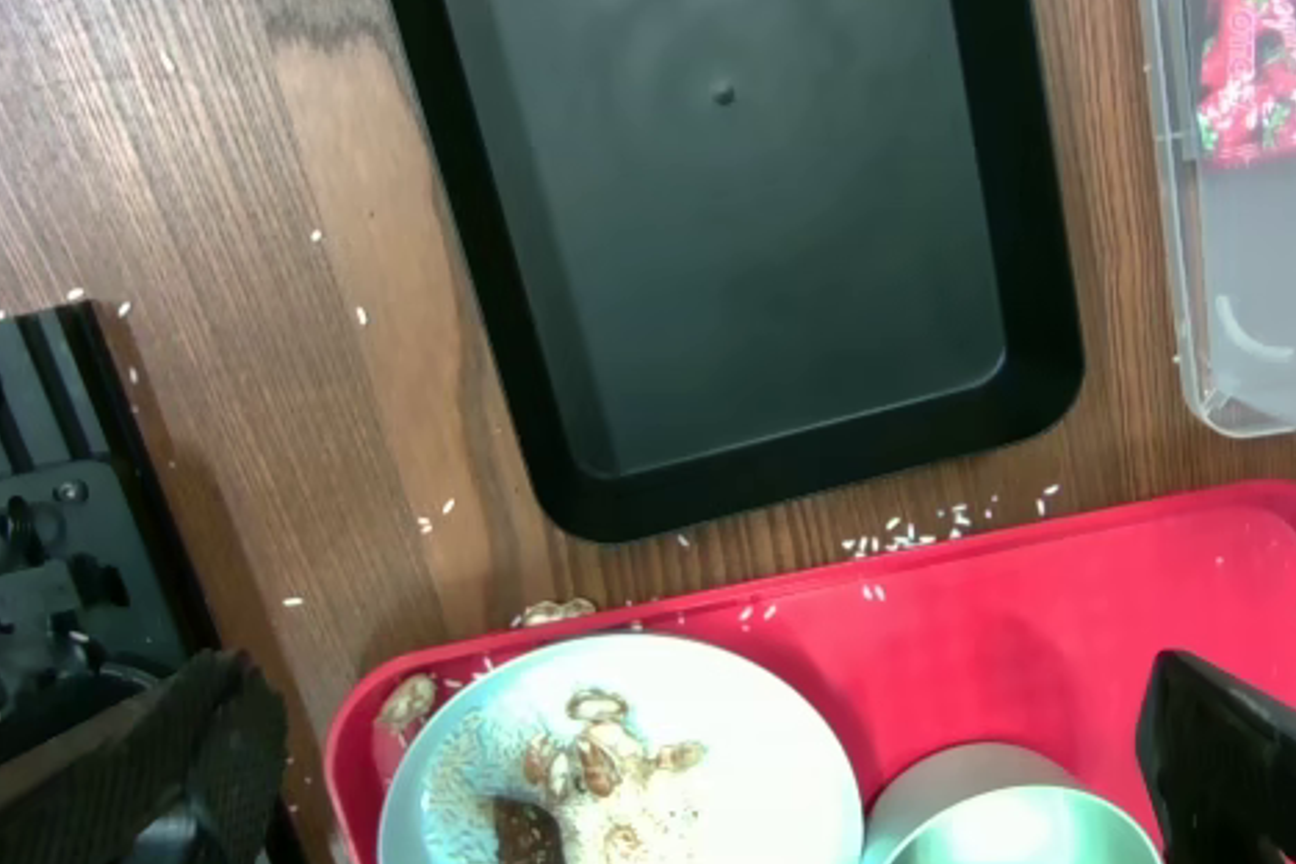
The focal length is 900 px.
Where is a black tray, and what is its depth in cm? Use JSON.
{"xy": [738, 186], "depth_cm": 31.8}
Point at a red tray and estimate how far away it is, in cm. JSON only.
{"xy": [1073, 616], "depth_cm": 36.4}
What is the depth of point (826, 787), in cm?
35.4
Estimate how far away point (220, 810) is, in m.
0.085
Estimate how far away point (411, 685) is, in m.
0.342
